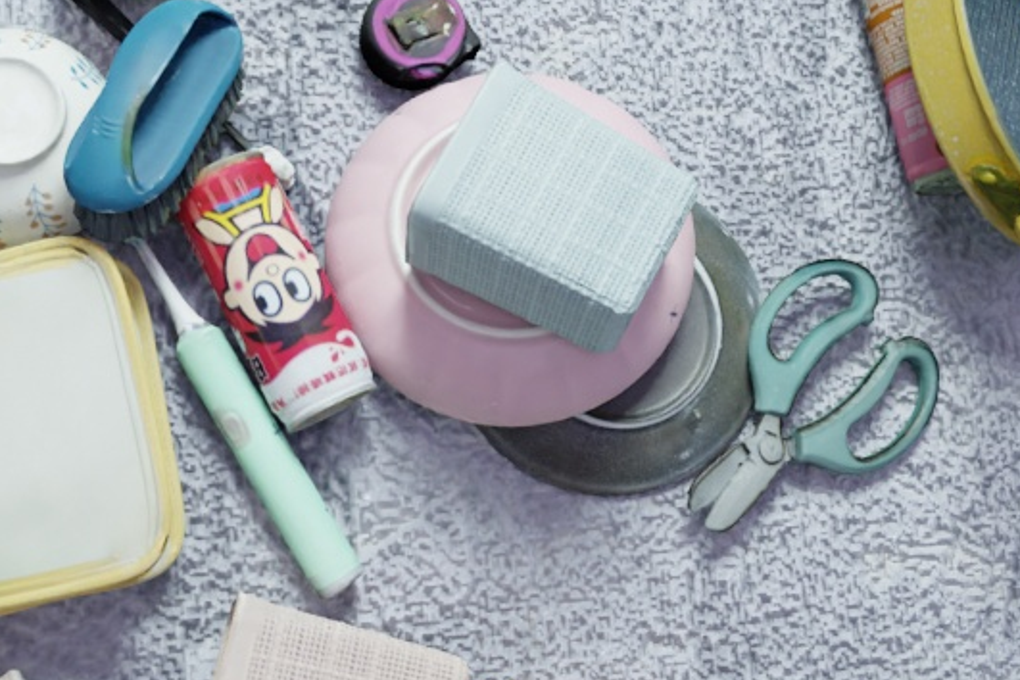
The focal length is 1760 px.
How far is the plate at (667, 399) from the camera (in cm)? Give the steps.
Edge pixels: (743, 251), (526, 474)
Physical size across the view: about 16.3 cm
Apparent size = sqrt((743 - 526)^2 + (474 - 251)^2) = 311 px
Depth = focal length * physical size / apparent size = 1760 * 16.3 / 311 = 92.2 cm
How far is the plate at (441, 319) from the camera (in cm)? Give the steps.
Edge pixels: (324, 245), (697, 245)
Physical size across the view: about 18.9 cm
Apparent size = 697 - 324 = 373 px
Depth = focal length * physical size / apparent size = 1760 * 18.9 / 373 = 89.2 cm
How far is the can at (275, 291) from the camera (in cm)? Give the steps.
Edge pixels: (217, 158), (329, 417)
Physical size across the view: about 14.0 cm
Apparent size = sqrt((329 - 217)^2 + (417 - 158)^2) = 282 px
Depth = focal length * physical size / apparent size = 1760 * 14.0 / 282 = 87.4 cm
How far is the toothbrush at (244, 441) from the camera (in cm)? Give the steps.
Edge pixels: (134, 238), (344, 589)
Physical size across the view: about 20.2 cm
Apparent size = sqrt((344 - 134)^2 + (589 - 238)^2) = 409 px
Depth = focal length * physical size / apparent size = 1760 * 20.2 / 409 = 86.9 cm
